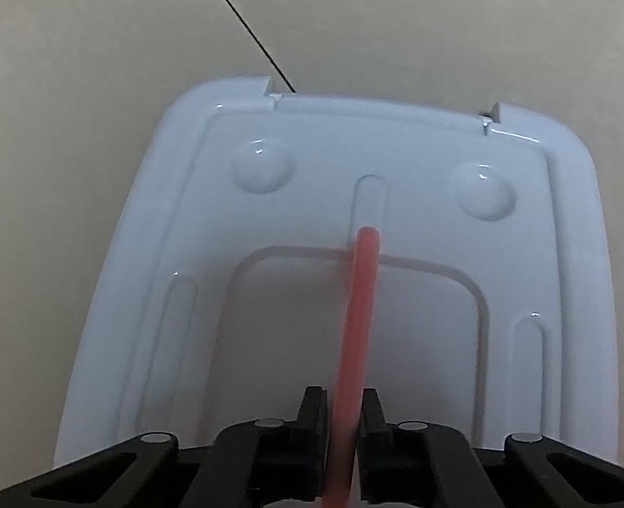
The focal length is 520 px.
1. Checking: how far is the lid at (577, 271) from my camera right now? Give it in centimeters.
18.4cm
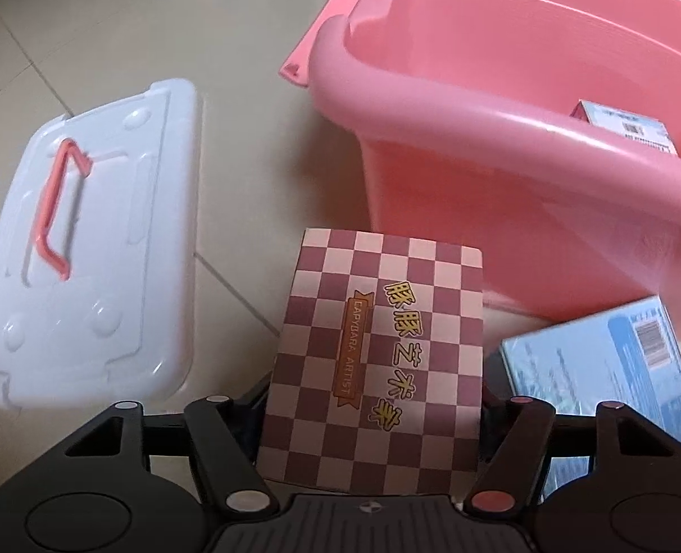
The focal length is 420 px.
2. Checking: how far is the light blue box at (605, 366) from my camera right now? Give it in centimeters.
15.1cm
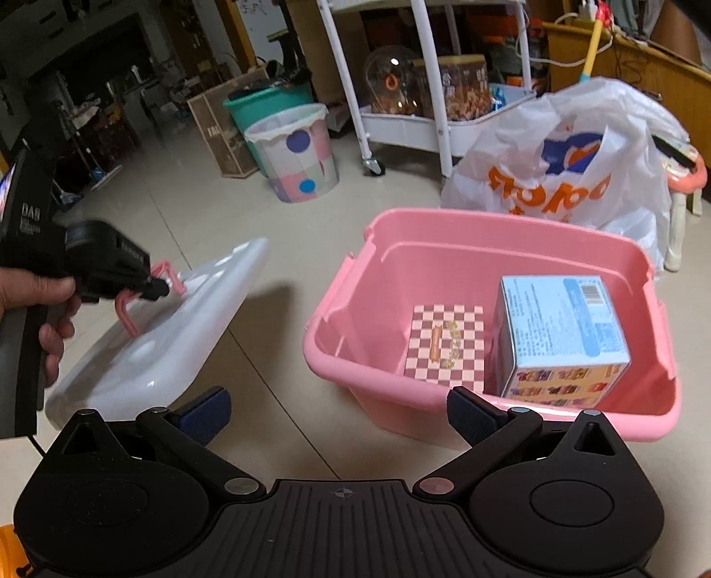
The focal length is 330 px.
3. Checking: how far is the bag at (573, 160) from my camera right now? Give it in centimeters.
27.7cm
